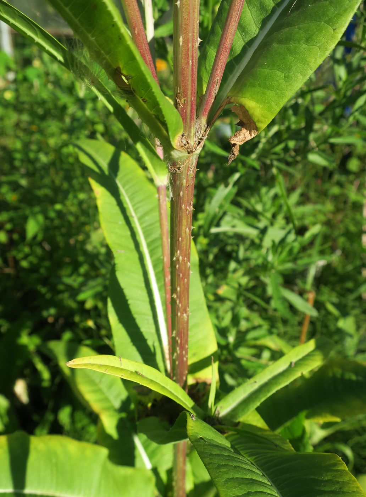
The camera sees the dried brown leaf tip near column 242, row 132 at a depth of 15 in.
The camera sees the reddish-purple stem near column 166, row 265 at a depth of 19 in.
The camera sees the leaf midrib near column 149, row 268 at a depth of 22 in.
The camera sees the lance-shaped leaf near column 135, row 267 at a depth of 22 in.
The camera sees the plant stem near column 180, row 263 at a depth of 17 in.
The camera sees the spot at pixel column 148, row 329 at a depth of 21 in.
